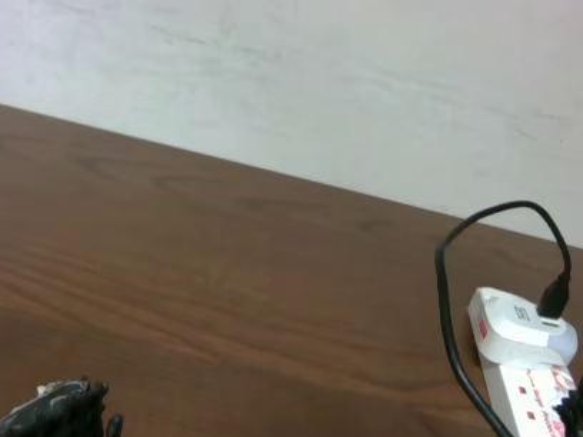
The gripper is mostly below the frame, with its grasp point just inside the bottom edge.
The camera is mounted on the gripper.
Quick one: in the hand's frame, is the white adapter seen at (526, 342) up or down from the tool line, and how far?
11.9 centimetres down
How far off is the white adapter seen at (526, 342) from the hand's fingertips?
27.1 centimetres
